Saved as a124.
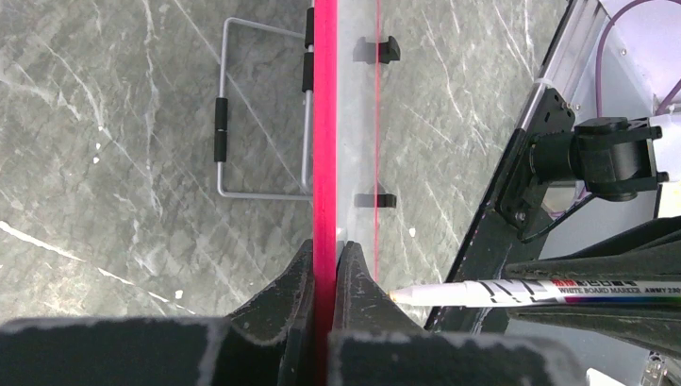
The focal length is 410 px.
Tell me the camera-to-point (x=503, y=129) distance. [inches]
20.5 in
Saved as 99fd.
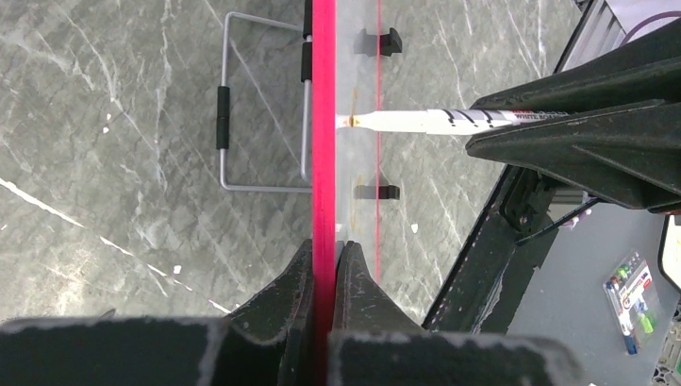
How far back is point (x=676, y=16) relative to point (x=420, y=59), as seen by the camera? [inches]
5.3 in
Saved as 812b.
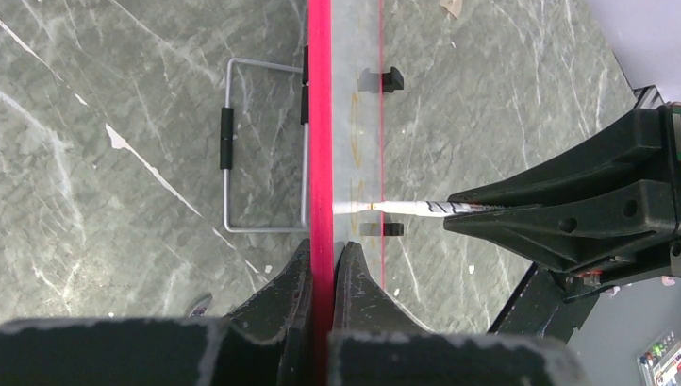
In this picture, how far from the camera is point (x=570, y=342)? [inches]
21.4 in
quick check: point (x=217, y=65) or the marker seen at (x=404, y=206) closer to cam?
The marker seen at (x=404, y=206)
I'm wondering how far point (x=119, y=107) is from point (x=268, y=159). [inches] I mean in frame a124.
4.9 in
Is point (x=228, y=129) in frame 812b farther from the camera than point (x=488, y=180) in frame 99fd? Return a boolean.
False
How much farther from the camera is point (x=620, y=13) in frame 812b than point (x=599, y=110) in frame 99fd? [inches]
18.5 in
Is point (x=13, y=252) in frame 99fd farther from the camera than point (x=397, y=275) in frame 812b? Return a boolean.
False
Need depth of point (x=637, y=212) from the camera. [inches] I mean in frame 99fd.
25.5 in
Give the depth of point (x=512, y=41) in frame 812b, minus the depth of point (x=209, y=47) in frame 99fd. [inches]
6.7 in
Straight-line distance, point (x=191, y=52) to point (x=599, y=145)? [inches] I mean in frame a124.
16.3 in
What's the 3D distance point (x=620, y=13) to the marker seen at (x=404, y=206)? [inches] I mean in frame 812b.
23.2 in
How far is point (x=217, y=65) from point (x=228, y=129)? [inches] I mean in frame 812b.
2.2 in
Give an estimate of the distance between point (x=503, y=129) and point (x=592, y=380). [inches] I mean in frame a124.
16.7 in
